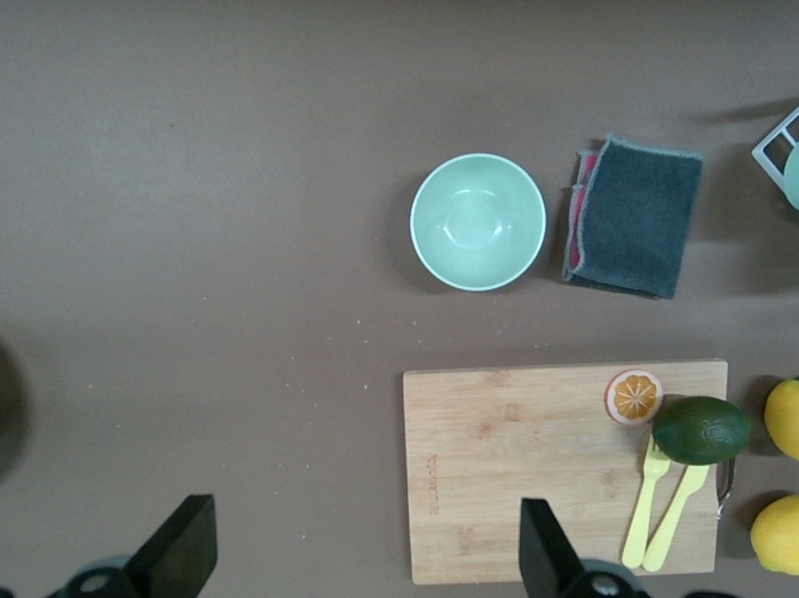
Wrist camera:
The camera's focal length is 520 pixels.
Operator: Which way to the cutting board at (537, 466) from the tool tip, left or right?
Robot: Right.
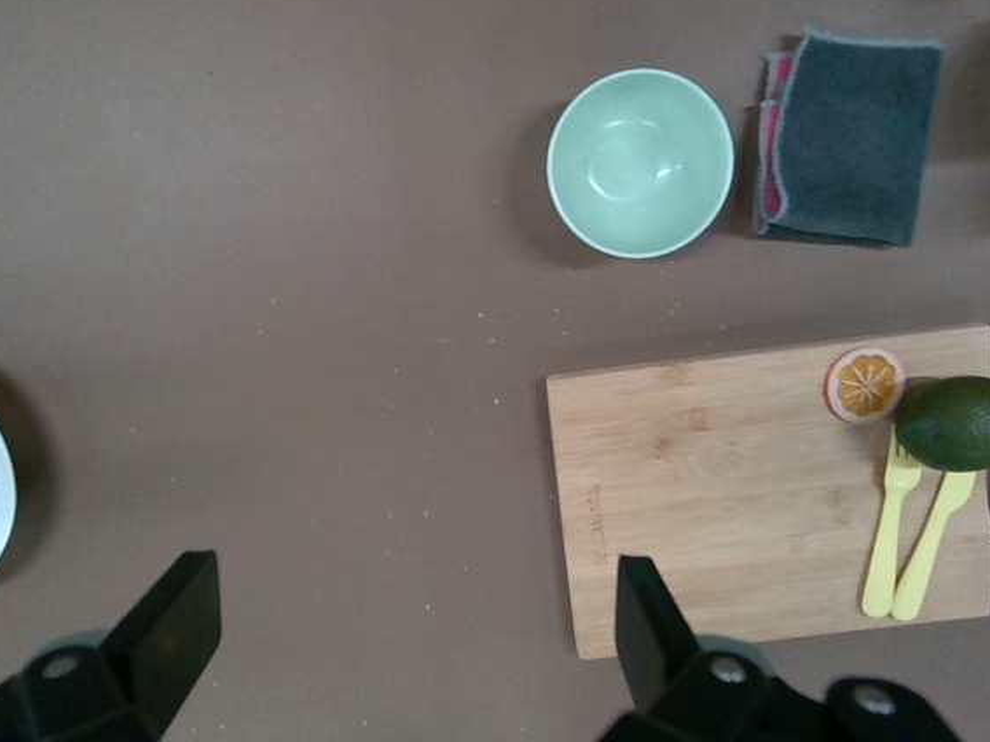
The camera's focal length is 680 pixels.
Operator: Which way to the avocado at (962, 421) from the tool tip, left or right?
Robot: Right.
